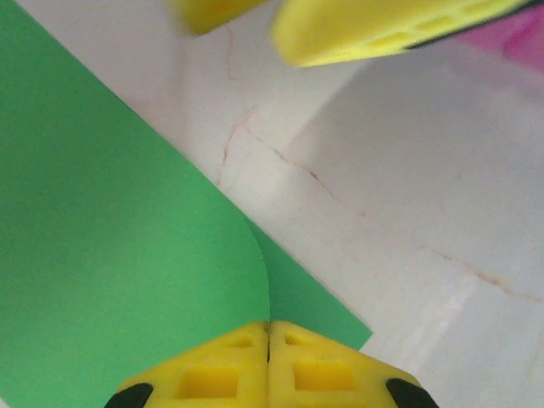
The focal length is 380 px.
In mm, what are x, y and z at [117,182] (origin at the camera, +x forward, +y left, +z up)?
(138, 58, 8)

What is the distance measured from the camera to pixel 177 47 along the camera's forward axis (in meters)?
0.149

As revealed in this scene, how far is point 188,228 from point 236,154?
0.033 m

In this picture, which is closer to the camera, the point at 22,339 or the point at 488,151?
the point at 22,339

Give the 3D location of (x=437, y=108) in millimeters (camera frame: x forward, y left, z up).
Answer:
(152, -66, 38)

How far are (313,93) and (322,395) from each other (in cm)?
11.7

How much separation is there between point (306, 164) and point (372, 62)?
5.2 cm

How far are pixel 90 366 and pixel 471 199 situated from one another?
152 millimetres

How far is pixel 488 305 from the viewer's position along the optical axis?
0.456 feet

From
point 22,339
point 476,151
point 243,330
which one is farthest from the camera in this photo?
point 476,151

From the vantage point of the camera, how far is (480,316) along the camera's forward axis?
138 millimetres

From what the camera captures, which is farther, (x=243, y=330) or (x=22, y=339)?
(x=22, y=339)

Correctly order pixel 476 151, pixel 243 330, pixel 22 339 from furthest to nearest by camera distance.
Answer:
pixel 476 151, pixel 22 339, pixel 243 330

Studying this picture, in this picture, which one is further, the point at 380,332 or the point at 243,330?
the point at 380,332

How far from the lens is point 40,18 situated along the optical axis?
148 millimetres

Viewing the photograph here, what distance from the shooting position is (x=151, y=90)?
14.6 centimetres

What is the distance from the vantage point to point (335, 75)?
5.96 inches

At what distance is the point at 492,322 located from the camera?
0.138 meters

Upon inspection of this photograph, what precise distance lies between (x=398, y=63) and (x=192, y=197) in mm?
99

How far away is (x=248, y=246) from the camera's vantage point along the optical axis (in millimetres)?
137

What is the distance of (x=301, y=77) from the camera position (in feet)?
0.493

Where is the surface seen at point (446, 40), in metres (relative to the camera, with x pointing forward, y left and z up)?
(0.157, -0.073, 0.068)

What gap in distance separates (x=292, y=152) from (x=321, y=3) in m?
0.057
